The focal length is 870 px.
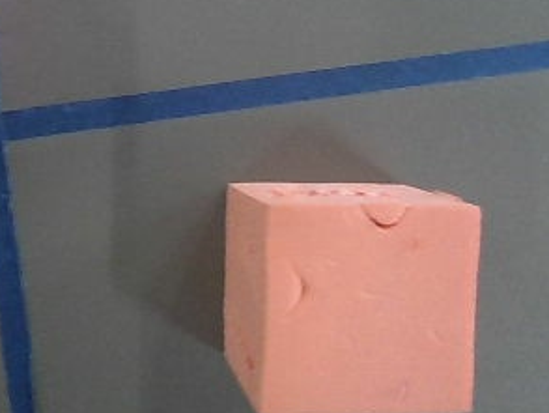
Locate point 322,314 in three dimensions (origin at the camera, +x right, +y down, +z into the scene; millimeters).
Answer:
(13, 29, 242)

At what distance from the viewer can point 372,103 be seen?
0.986ft

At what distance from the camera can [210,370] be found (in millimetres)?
298

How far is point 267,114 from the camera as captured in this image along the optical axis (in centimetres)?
29.2

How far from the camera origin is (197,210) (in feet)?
0.952

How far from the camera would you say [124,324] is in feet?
0.949

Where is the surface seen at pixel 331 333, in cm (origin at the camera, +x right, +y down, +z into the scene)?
(1.5, 3.5, 24.3)

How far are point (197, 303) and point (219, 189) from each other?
39 mm

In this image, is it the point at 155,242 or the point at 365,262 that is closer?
the point at 365,262

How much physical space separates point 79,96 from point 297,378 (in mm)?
113

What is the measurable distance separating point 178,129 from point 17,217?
0.197ft

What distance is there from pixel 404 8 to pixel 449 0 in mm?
16

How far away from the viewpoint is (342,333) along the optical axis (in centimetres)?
24.4

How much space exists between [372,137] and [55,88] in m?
0.109

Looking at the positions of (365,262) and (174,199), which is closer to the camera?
(365,262)

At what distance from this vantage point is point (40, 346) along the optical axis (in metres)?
0.284

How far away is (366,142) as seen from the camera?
30.2cm

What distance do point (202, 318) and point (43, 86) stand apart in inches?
3.70

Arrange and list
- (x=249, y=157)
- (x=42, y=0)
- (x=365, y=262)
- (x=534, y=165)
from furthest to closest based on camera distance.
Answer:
(x=534, y=165)
(x=249, y=157)
(x=42, y=0)
(x=365, y=262)

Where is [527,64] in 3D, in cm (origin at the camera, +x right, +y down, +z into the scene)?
(8.8, -5.0, 31.2)

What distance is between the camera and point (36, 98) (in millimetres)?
273

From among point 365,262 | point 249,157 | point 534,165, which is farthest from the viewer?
point 534,165
